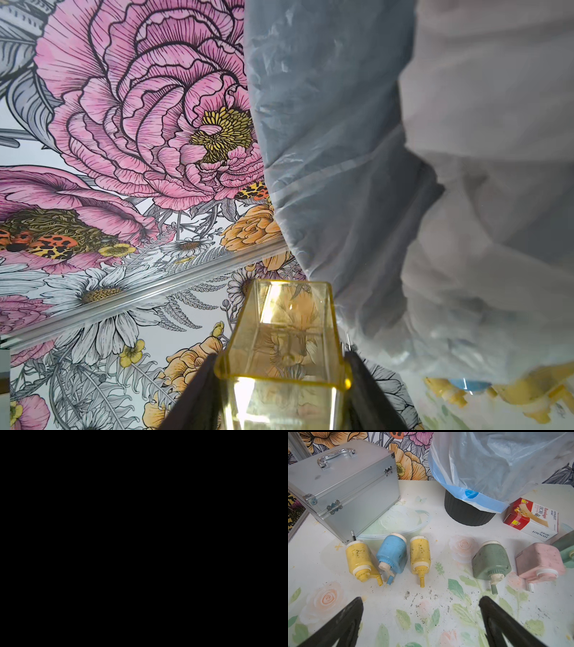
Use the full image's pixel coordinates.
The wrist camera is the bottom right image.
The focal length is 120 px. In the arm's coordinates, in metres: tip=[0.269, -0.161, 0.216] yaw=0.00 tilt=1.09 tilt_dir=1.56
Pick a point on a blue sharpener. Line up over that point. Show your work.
Blue sharpener: at (392, 553)
Going straight down, the gripper lands at: (422, 619)
Gap right in the image ≈ -0.066 m
Gap up in the image ≈ 0.111 m
Image right, in the arm's axes = (cos(yaw), sin(yaw)) = (cos(0.00), sin(0.00)) = (1.000, 0.000)
Image up, in the arm's axes = (-sin(yaw), cos(yaw)) = (0.000, 1.000)
Move = gap right × image right + gap up × image up = -0.066 × (1.000, 0.000) + 0.111 × (0.000, 1.000) = (-0.066, 0.111) m
Goal = tip + move = (0.269, -0.161) + (-0.066, 0.111) = (0.203, -0.050) m
Distance to move = √((-0.066)² + 0.111²) = 0.129 m
Lined up to begin with (within 0.02 m)? 0.129 ≥ 0.02, so no
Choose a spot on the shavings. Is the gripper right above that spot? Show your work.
Shavings: at (419, 597)
Going straight down, the gripper lands at: (422, 619)
Gap right in the image ≈ -0.008 m
Gap up in the image ≈ 0.043 m
Image right, in the arm's axes = (cos(yaw), sin(yaw)) = (cos(0.00), sin(0.00)) = (1.000, 0.000)
Image up, in the arm's axes = (-sin(yaw), cos(yaw)) = (0.000, 1.000)
Move = gap right × image right + gap up × image up = -0.008 × (1.000, 0.000) + 0.043 × (0.000, 1.000) = (-0.008, 0.043) m
Goal = tip + move = (0.269, -0.161) + (-0.008, 0.043) = (0.261, -0.118) m
Distance to move = √((-0.008)² + 0.043²) = 0.044 m
Lined up (within 0.02 m)? 0.044 ≥ 0.02, so no
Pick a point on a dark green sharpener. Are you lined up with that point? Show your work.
Dark green sharpener: at (491, 562)
Going straight down, the gripper lands at: (422, 619)
Gap right in the image ≈ 0.149 m
Gap up in the image ≈ 0.093 m
Image right, in the arm's axes = (cos(yaw), sin(yaw)) = (cos(0.00), sin(0.00)) = (1.000, 0.000)
Image up, in the arm's axes = (-sin(yaw), cos(yaw)) = (0.000, 1.000)
Move = gap right × image right + gap up × image up = 0.149 × (1.000, 0.000) + 0.093 × (0.000, 1.000) = (0.149, 0.093) m
Goal = tip + move = (0.269, -0.161) + (0.149, 0.093) = (0.418, -0.068) m
Distance to move = √(0.149² + 0.093²) = 0.176 m
Lined up (within 0.02 m)? 0.176 ≥ 0.02, so no
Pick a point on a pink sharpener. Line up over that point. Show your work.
Pink sharpener: at (539, 560)
Going straight down, the gripper lands at: (422, 619)
Gap right in the image ≈ 0.262 m
Gap up in the image ≈ 0.099 m
Image right, in the arm's axes = (cos(yaw), sin(yaw)) = (cos(0.00), sin(0.00)) = (1.000, 0.000)
Image up, in the arm's axes = (-sin(yaw), cos(yaw)) = (0.000, 1.000)
Move = gap right × image right + gap up × image up = 0.262 × (1.000, 0.000) + 0.099 × (0.000, 1.000) = (0.262, 0.099) m
Goal = tip + move = (0.269, -0.161) + (0.262, 0.099) = (0.531, -0.062) m
Distance to move = √(0.262² + 0.099²) = 0.280 m
Lined up to begin with (within 0.02 m)? 0.280 ≥ 0.02, so no
